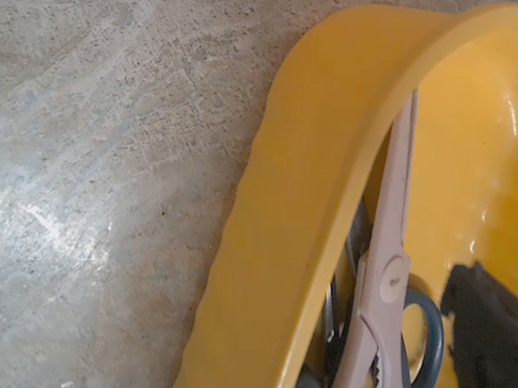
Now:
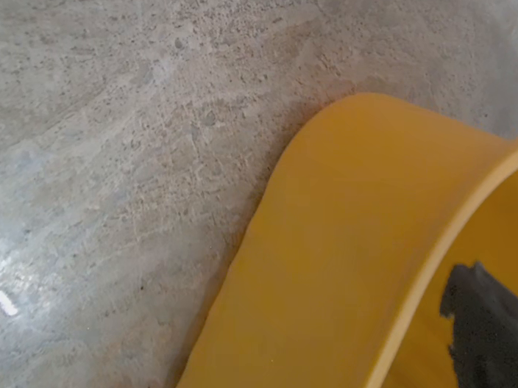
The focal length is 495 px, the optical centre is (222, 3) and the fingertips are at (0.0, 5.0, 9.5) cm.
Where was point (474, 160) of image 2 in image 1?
[425, 36]
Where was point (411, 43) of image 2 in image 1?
out of view
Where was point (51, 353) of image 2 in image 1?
[87, 269]
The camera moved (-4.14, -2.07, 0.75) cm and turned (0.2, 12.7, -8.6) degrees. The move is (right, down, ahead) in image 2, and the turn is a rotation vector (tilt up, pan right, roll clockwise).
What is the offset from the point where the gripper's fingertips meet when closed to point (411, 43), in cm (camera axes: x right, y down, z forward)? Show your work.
In image 1: out of view, so can't triangulate
Depth by eye ≈ 19.9 cm
Right of the camera = (x - centre x) · depth / focal length = (411 - 222) · 19.9 / 495 = 7.6 cm
Down from the camera = (y - centre y) · depth / focal length = (43 - 3) · 19.9 / 495 = 1.6 cm
From the fingertips = (right, down, depth) - fingertips = (7.6, 1.6, 19.9) - (0.0, 5.0, 9.5) = (7.6, -3.4, 10.4) cm
Between the fingers? no
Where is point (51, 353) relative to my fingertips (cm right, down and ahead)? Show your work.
In image 1: (87, 269)
Lens distortion: small
With the camera's turn undone = (87, 269) rotated by (-0.2, -12.7, 8.6) degrees = (-85, 264)
Shift in x = -85 - 51 = -136 px
Pixels from centre = -85 - 222 = -307 px
Depth = (focal length · move right - pixels from centre · move ahead) / shift = (495 · (-4.14) - (-307) · 0.75) / (-136) = (-2049.3 - (-230.25)) / (-136) = -1819.05 / (-136) = 13.4 cm
Right of the camera ≈ -4.6 cm
Down from the camera ≈ 8.9 cm
From the fingertips = (right, down, depth) - fingertips = (-4.6, 8.9, 13.4) - (0.0, 5.0, 9.5) = (-4.6, 3.9, 3.9) cm
Between the fingers? no
